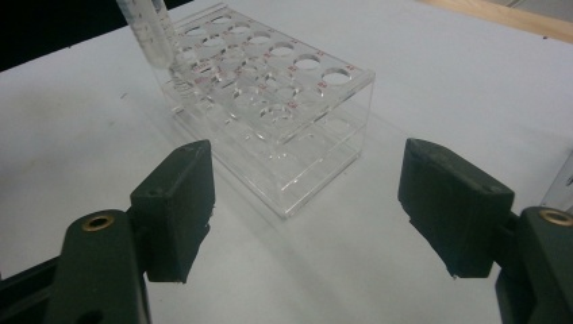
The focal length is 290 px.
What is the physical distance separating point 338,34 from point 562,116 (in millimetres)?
224

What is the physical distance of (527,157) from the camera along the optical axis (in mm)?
212

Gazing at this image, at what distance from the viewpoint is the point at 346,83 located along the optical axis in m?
0.167

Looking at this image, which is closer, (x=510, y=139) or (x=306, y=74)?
(x=306, y=74)

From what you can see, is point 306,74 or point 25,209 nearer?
point 306,74

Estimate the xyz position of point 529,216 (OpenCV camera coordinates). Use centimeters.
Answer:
(5.3, 1.2, 6.4)

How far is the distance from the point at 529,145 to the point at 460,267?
0.202 m

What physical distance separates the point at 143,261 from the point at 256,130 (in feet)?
0.301

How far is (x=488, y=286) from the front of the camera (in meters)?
0.159

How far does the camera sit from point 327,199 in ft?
0.660

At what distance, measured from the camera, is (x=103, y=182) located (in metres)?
0.224

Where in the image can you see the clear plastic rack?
(270, 107)

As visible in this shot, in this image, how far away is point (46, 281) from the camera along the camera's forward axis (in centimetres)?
6.1

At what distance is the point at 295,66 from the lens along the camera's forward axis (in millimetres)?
183

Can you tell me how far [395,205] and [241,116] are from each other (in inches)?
4.58

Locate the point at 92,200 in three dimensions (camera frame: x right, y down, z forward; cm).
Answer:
(-14.2, 2.8, 21.4)

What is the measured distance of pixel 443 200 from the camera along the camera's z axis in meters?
0.080

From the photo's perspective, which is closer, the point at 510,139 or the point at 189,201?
the point at 189,201
